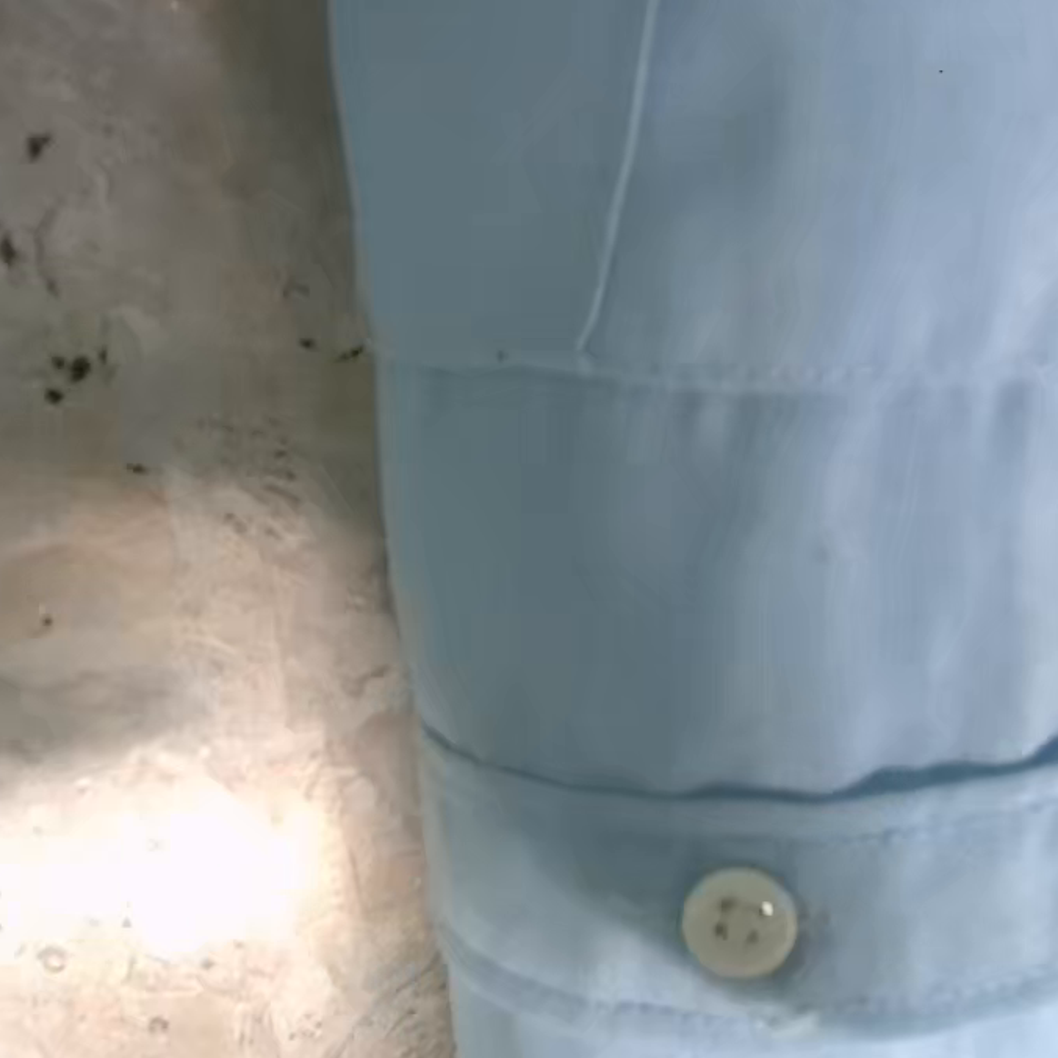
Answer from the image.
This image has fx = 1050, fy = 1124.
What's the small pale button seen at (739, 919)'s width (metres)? 0.013 metres
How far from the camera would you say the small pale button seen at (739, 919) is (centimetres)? 11.3 centimetres
